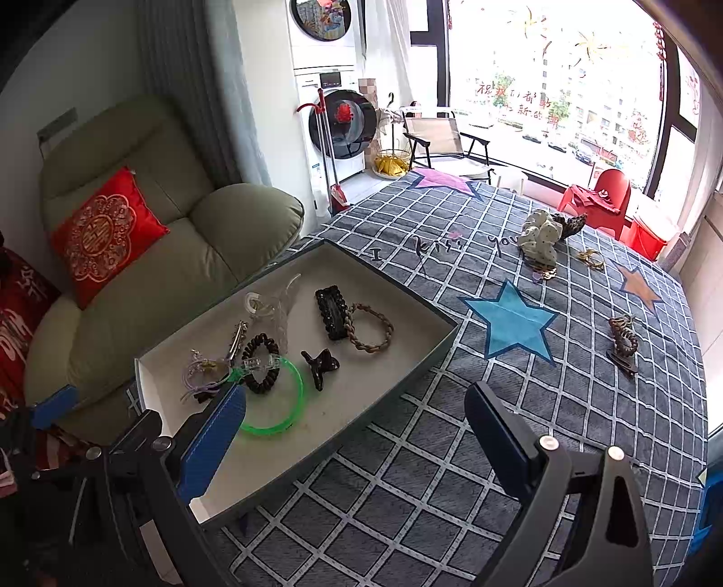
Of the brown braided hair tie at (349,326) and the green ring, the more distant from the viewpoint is the brown braided hair tie.
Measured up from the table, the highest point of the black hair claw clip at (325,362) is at 2.3 centimeters.
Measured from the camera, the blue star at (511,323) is 28.4 centimeters away.
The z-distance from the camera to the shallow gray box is 27.4 centimeters.
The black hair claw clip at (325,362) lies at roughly 24.8 centimeters from the camera.
